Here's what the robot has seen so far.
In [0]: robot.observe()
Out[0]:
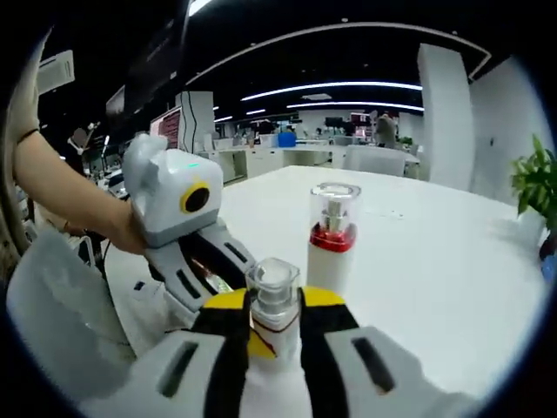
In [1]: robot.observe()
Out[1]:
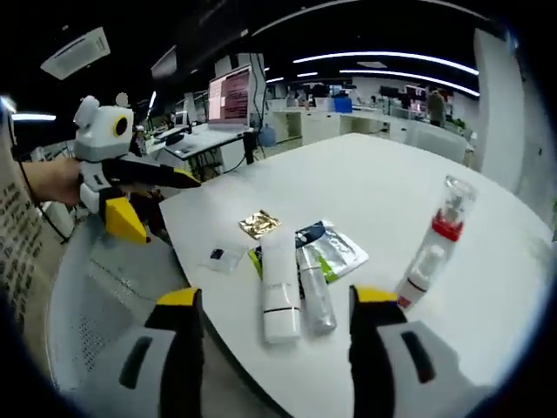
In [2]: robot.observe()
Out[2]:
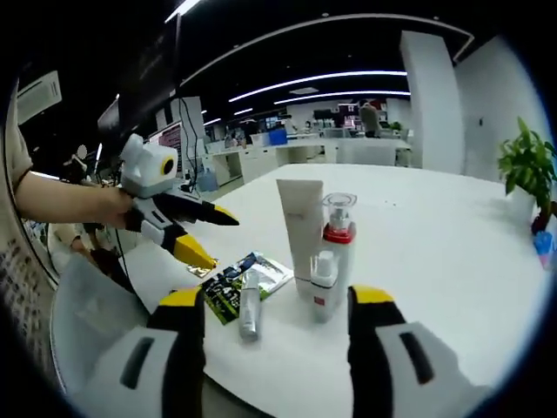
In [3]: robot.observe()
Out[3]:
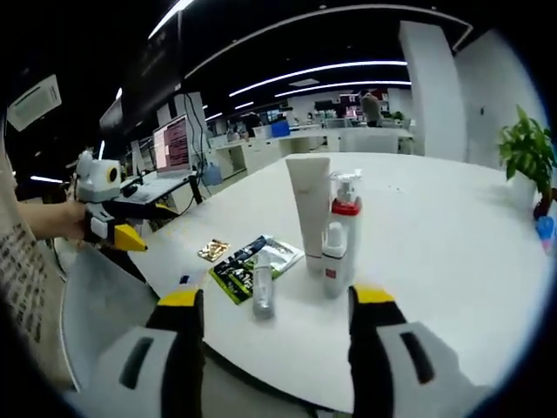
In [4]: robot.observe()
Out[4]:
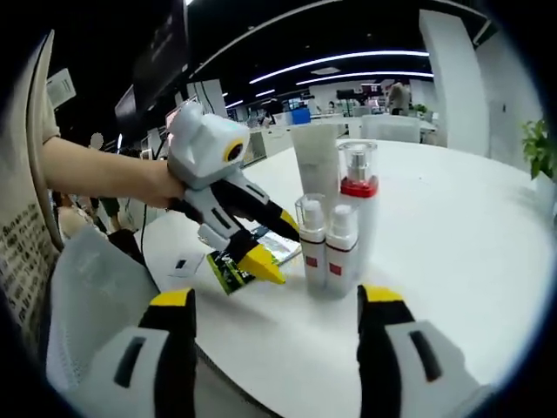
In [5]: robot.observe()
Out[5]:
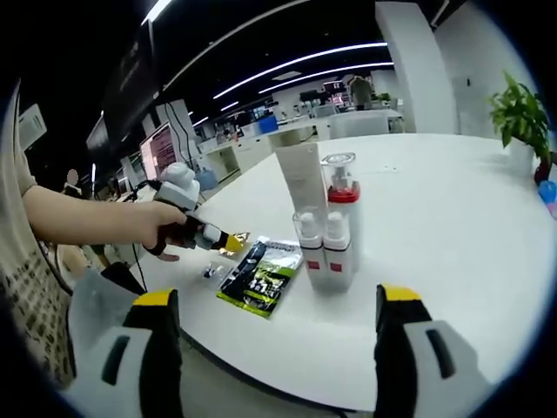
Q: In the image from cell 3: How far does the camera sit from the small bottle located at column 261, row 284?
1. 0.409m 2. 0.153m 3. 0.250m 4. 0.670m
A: 3
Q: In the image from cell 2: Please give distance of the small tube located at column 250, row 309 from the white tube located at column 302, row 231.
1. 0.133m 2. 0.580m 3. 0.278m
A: 1
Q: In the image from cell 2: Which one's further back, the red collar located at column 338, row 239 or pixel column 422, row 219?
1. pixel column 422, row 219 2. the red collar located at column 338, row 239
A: 1
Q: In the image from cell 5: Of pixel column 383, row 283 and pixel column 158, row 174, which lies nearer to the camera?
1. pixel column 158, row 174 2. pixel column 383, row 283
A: 2
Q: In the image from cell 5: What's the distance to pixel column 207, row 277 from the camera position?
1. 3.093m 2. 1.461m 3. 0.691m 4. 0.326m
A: 4
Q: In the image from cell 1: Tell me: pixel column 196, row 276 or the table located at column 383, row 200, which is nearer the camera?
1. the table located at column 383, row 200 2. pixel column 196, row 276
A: 2
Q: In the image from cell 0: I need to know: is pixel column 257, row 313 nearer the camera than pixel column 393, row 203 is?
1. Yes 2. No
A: 1
